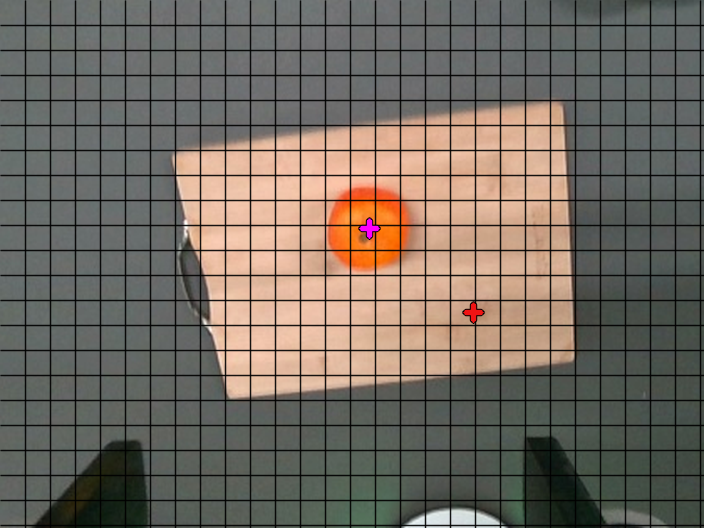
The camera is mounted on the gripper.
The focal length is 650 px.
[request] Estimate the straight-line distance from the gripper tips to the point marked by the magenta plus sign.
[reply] 35.2 centimetres
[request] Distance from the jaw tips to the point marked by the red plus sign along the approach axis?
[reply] 42.5 centimetres
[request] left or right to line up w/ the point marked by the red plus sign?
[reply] right
